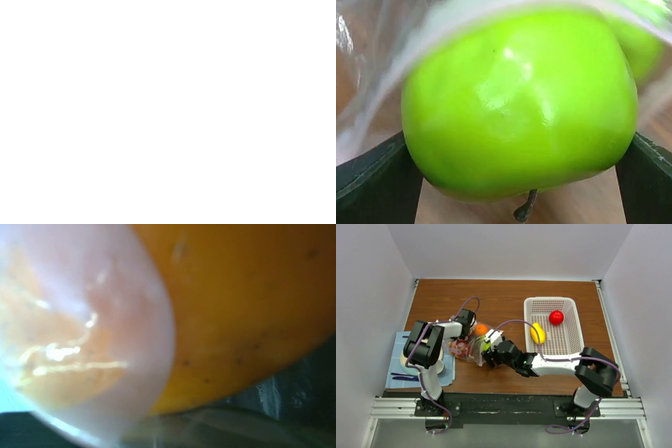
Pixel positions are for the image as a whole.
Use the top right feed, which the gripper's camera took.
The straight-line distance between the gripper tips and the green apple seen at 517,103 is 5 cm.
